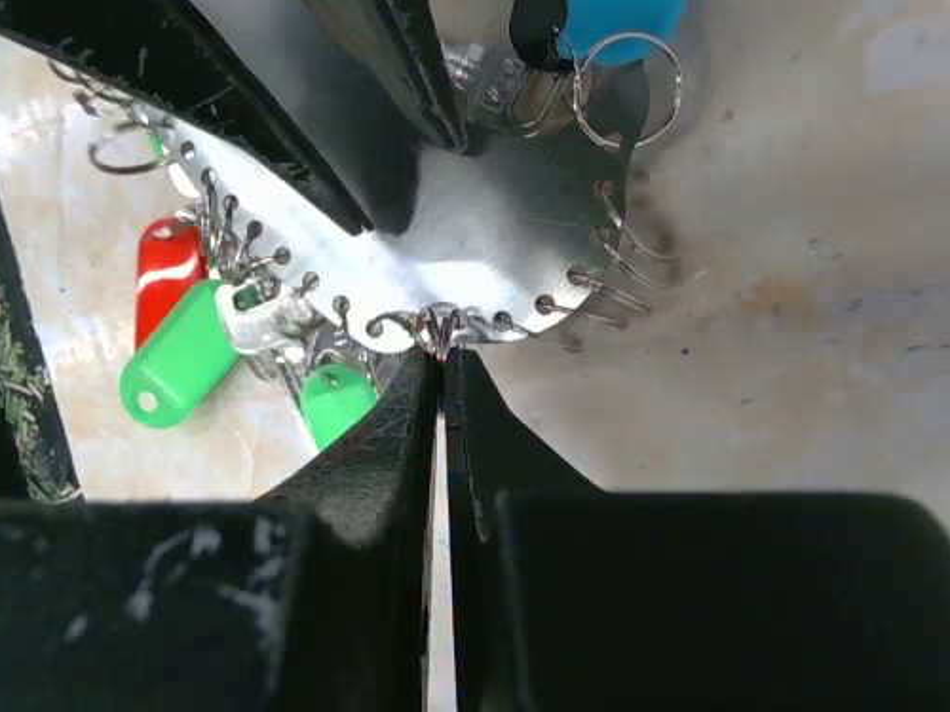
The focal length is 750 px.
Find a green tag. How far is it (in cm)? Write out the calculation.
Pixel: (187, 356)
Opposite edges: (154, 330), (216, 384)
Size in the image = sqrt((216 - 154)**2 + (384 - 330)**2) = 82 px
True size ~ 2.2 cm
Depth = focal length * true size / size in the image = 750 * 2.2 / 82 = 20.1 cm
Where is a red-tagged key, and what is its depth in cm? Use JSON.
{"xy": [170, 255], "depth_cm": 20.3}
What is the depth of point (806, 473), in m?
0.160
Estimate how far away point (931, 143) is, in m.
0.148
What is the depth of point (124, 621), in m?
0.030
